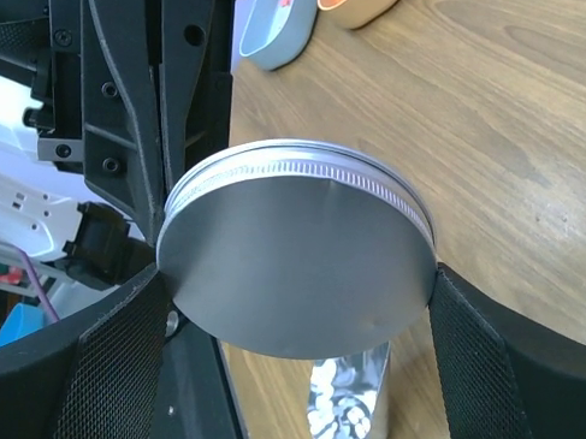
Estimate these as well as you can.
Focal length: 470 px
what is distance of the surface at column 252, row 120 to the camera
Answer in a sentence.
I'd say 62.6 cm.
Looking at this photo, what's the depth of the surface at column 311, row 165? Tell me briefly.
Somewhere near 11.2 cm.
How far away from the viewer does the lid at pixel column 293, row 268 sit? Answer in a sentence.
I'd estimate 12.9 cm.
